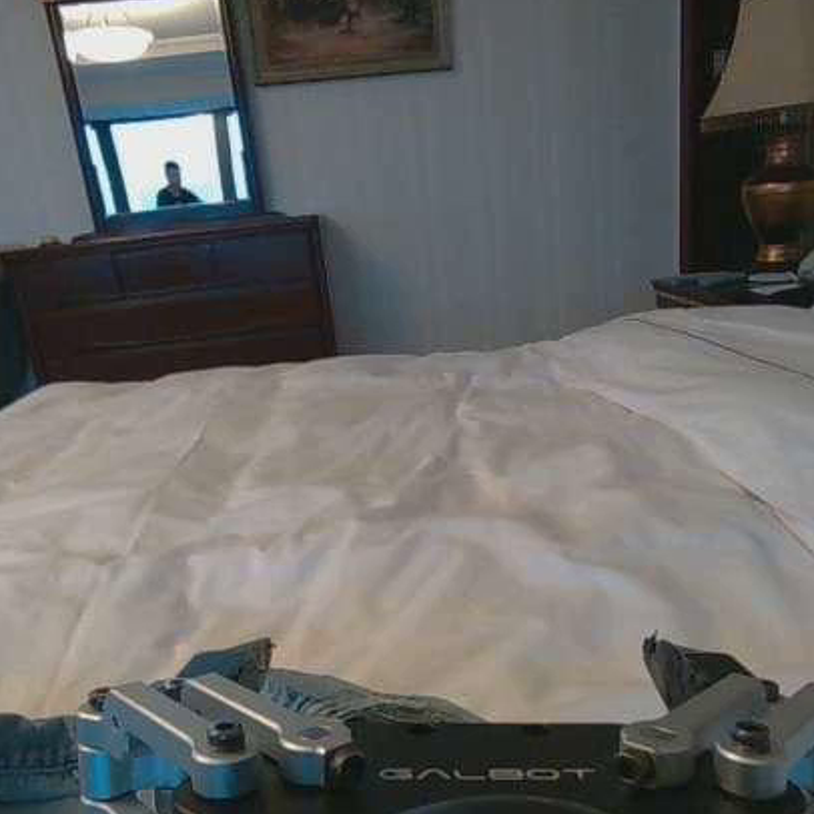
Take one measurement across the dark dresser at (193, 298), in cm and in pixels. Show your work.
True size ≈ 113.1 cm
Opposite edges: (22, 319), (327, 283)
Apparent size = √((327 - 22)² + (319 - 283)²) = 307 px
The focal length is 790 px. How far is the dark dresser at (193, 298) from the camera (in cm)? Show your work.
Depth = focal length × true size / apparent size = 790 × 113.1 / 307 = 291.0 cm
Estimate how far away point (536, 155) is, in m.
3.299
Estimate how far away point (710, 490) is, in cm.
73.2
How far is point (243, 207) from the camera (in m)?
3.230
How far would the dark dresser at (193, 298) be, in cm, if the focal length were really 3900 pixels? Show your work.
Depth = focal length × true size / apparent size = 3900 × 113.1 / 307 = 1436.8 cm
